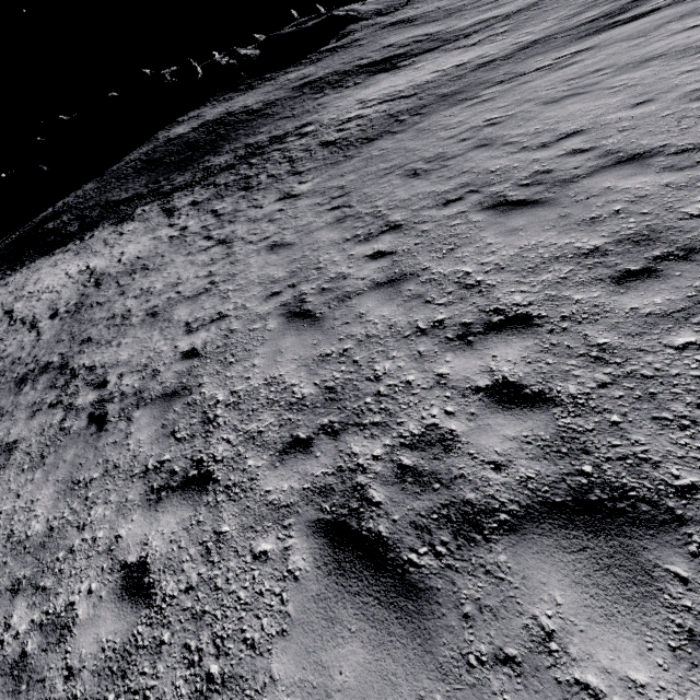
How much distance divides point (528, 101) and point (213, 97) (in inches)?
2077

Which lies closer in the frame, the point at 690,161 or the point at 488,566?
the point at 488,566

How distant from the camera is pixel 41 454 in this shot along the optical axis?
6.24 meters

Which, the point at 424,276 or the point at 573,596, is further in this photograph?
the point at 424,276

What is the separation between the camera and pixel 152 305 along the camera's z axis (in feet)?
33.3

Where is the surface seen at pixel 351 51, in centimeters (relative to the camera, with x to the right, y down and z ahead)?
(19, -3428, 4025)

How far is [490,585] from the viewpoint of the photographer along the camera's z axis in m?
2.33

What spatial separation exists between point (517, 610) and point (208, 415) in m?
4.28

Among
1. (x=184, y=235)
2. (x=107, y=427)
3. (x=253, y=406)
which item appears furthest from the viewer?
(x=184, y=235)

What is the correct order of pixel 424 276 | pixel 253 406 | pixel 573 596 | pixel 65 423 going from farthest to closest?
pixel 65 423 → pixel 424 276 → pixel 253 406 → pixel 573 596

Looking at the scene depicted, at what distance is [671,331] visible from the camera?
312 centimetres

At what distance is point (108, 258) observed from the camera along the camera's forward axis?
18.1 meters

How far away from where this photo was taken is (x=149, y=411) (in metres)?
5.80

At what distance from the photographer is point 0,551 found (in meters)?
4.69

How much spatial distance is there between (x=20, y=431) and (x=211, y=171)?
22507 millimetres

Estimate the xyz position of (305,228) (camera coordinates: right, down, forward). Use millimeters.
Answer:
(-1233, -3395, 9742)

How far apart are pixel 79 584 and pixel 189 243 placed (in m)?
13.3

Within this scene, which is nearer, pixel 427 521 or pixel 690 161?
pixel 427 521

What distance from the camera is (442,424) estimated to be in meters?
3.38

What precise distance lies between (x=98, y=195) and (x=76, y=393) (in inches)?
1344

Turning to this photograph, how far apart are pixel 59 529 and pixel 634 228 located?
26.9ft

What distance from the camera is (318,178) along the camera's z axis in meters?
13.6

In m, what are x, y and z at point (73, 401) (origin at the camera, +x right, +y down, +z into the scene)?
(-5.80, 1.09, 7.35)
